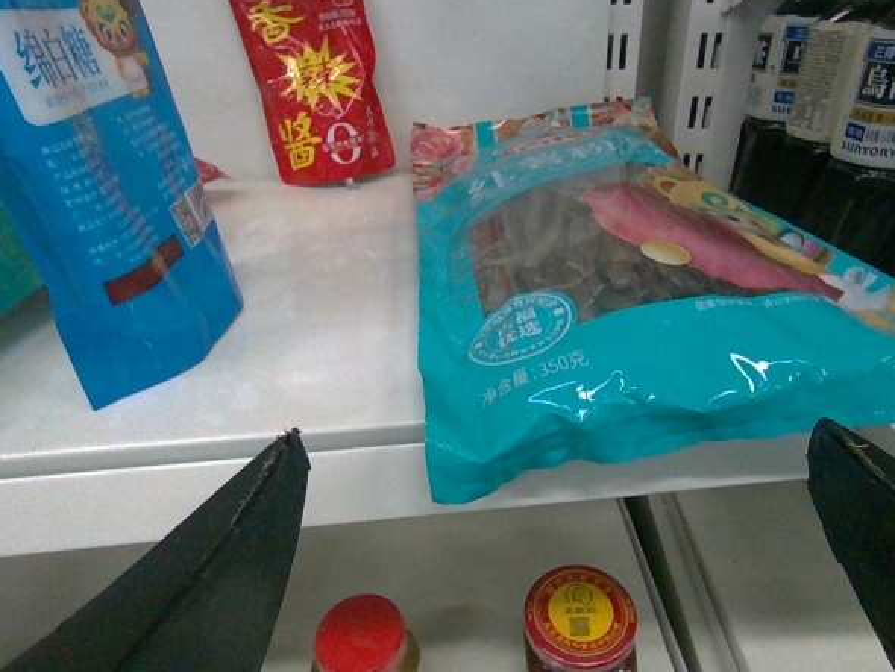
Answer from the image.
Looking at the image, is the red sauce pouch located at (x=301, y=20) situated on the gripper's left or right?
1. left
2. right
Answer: 1
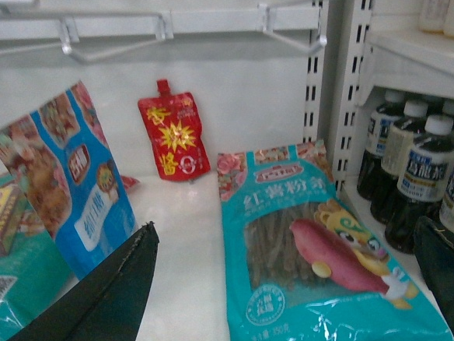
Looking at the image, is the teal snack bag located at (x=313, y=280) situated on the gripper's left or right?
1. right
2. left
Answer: 1
